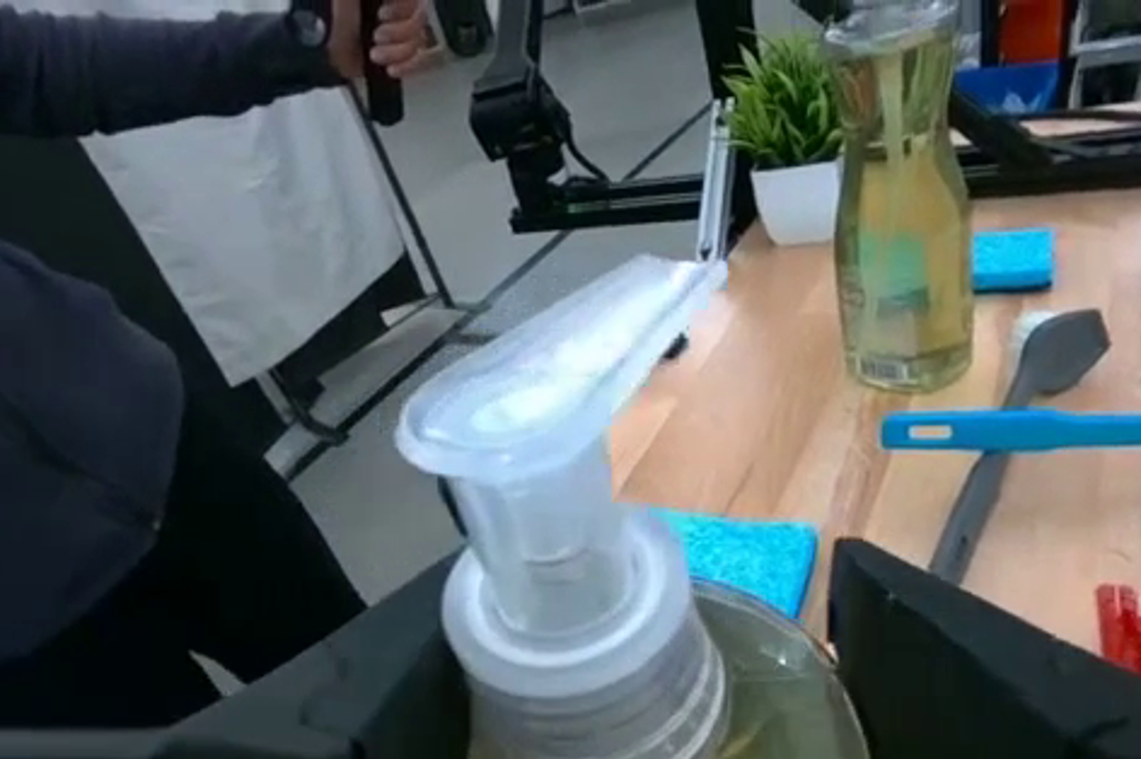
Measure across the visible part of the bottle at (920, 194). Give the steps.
Real size ≈ 6.2 cm
Endpoints: (842, 198), (965, 192)
Apparent size = √((965 − 842)² + (198 − 192)²) = 123 px
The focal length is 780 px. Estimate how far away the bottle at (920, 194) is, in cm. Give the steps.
Distance from the camera = focal length × real size / apparent size = 780 × 6.2 / 123 = 39.3 cm
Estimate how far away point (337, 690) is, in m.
0.064
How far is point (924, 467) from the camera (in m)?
0.402
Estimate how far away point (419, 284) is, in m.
2.973
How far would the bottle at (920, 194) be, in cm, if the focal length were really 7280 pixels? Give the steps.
Distance from the camera = focal length × real size / apparent size = 7280 × 6.2 / 123 = 367.0 cm
